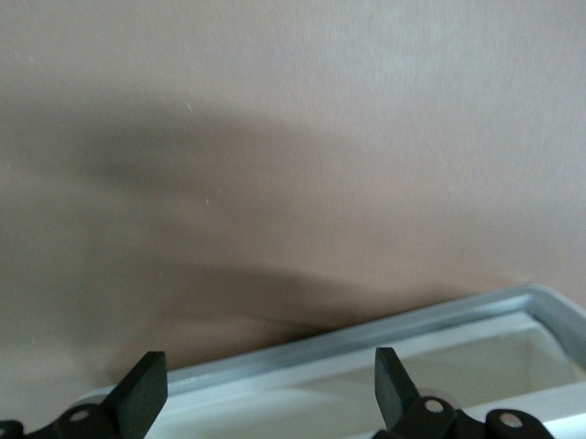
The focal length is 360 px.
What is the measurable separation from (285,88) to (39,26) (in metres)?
0.106

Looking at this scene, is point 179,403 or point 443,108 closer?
point 443,108

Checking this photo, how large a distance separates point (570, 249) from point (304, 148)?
16.0 centimetres

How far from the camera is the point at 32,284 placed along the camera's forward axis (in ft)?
0.640

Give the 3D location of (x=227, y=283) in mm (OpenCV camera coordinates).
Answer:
(-38, 33, 198)

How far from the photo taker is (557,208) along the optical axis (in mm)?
187

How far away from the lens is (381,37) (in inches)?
6.10

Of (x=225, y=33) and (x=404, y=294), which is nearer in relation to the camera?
(x=225, y=33)

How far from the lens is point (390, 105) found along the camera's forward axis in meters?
0.166

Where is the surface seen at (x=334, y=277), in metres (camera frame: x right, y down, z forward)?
(0.022, 0.030, 0.199)

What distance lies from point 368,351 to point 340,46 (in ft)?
0.514

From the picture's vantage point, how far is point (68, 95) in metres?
0.159

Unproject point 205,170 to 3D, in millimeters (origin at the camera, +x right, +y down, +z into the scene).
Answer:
(-44, -26, 174)

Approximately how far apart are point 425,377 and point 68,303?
7.94 inches

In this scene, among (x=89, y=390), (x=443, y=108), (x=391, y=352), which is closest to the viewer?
(x=391, y=352)

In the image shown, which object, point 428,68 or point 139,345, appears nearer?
point 428,68

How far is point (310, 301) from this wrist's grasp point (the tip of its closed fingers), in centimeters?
4.8

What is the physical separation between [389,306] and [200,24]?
0.174 metres

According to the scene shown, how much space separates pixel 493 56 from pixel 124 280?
21.6 cm

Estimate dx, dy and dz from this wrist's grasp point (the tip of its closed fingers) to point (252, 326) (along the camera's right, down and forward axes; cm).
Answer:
(-1.5, -0.1, 4.5)

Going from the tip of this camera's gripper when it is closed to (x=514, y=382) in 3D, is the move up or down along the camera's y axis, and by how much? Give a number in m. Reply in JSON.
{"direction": "down", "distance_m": 0.019}

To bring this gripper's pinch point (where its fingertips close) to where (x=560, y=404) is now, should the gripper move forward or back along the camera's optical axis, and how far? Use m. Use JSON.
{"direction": "back", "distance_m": 0.020}

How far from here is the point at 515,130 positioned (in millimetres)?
172

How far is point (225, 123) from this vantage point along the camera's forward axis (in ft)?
0.546

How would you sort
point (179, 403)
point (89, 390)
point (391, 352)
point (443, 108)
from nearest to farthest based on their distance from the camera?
point (391, 352), point (443, 108), point (179, 403), point (89, 390)

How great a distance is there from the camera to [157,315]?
20.5cm

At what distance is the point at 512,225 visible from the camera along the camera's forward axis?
0.190 meters
